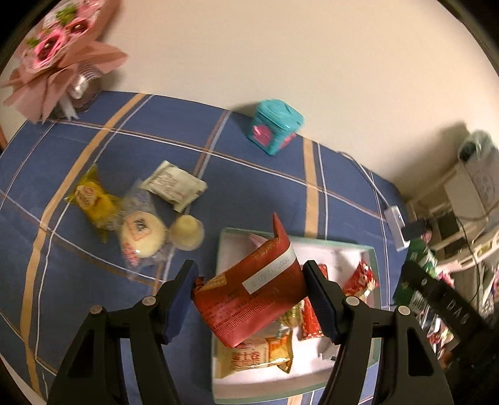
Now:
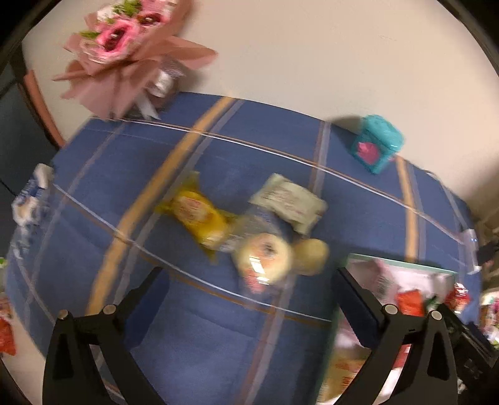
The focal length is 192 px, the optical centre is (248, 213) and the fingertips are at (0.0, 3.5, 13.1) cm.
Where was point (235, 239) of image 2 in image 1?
[117, 218]
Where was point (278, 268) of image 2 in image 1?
[150, 241]
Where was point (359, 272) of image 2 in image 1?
[237, 246]
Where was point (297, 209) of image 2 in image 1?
[176, 190]
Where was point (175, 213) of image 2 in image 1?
[77, 201]
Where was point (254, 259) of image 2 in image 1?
[129, 233]
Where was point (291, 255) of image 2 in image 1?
[164, 230]
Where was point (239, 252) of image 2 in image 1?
[119, 229]
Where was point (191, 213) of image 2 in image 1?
[87, 199]
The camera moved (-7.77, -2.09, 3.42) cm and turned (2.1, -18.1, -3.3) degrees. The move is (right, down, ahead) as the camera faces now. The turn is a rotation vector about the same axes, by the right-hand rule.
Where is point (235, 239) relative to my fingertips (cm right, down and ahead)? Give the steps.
Match in image 1: (117, 218)
Lens distortion: too large to triangulate
Depth: about 19.2 cm
Right of the camera = (x - centre x) * depth / focal length = (235 - 248) * 19.2 / 192 = -1.3 cm
Down from the camera = (y - centre y) * depth / focal length = (239 - 213) * 19.2 / 192 = 2.6 cm
From the fingertips = (right, down, depth) - fingertips = (-1.3, 2.6, 19.2) - (0.0, 3.5, 13.1) = (-1.3, -0.9, 6.1) cm
If I closed now, would that point be between the fingertips? no
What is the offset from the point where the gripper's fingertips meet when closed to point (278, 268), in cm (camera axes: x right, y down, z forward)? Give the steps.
Match in image 1: (150, 241)
Lens distortion: too large to triangulate
Depth: about 18.8 cm
Right of the camera: about 3.1 cm
Down from the camera: about 5.6 cm
From the fingertips = (right, down, depth) - fingertips = (3.1, 5.6, 18.8) - (0.0, 3.5, 13.1) = (3.1, 2.1, 5.7) cm
If I closed now, would that point be between the fingertips? no
